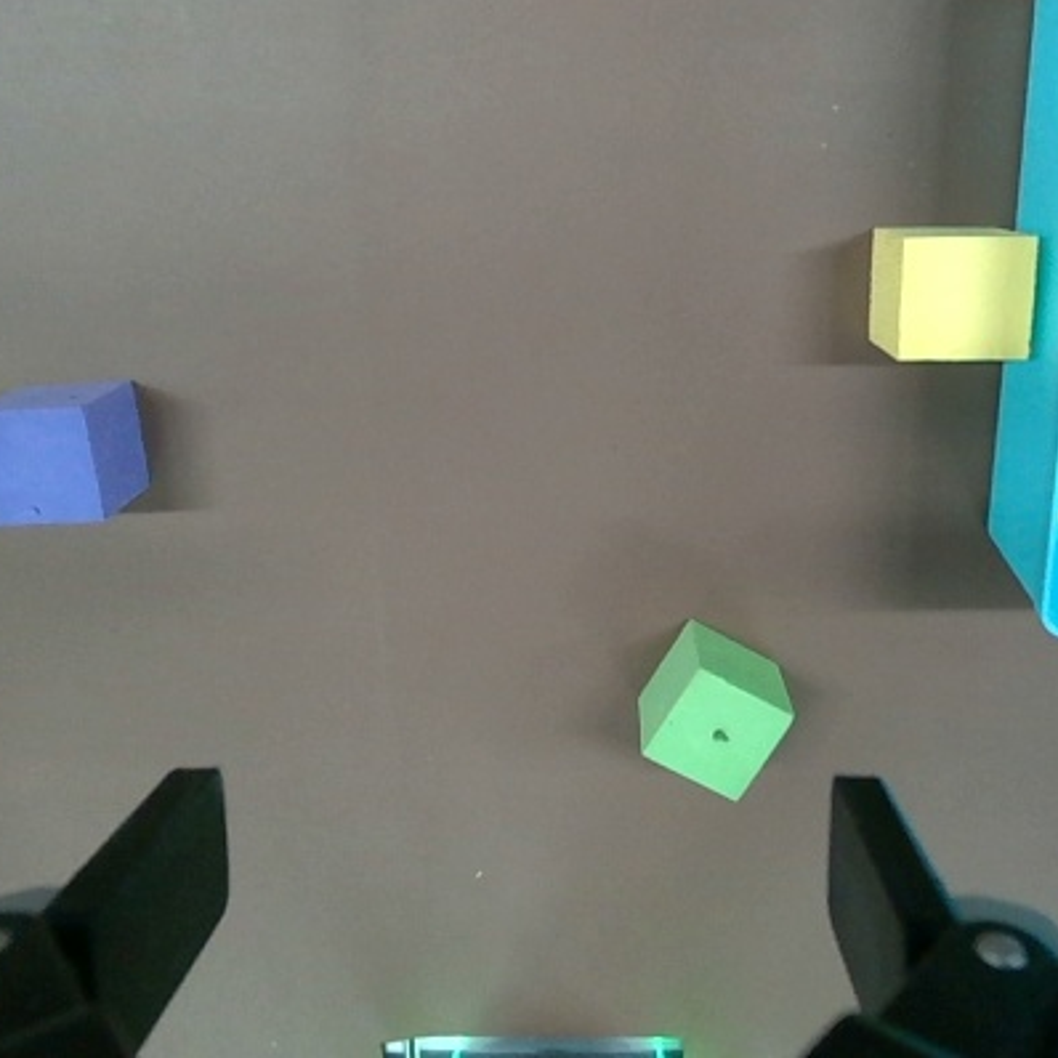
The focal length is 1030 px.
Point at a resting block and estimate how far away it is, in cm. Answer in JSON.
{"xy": [713, 705], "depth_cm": 54.5}
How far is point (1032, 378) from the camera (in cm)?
51.0
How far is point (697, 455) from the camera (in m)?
0.571
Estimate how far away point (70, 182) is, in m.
0.532
